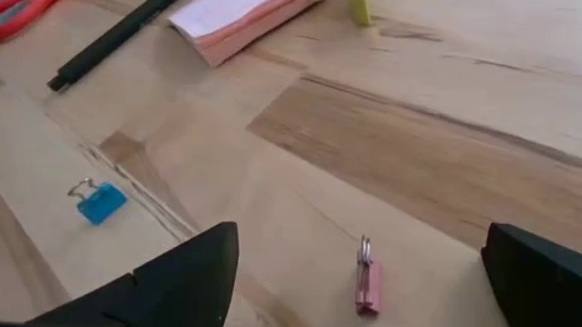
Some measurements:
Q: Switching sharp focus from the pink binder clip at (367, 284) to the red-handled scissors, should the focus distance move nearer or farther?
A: Farther
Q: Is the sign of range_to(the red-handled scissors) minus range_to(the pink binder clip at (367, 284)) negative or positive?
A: Positive
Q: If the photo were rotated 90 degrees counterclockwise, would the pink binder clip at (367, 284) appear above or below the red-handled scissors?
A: Above
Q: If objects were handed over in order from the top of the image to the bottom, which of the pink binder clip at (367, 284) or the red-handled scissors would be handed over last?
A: The pink binder clip
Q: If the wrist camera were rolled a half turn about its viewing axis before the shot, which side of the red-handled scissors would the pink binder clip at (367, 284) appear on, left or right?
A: Left
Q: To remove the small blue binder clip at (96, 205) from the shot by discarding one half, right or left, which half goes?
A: Left
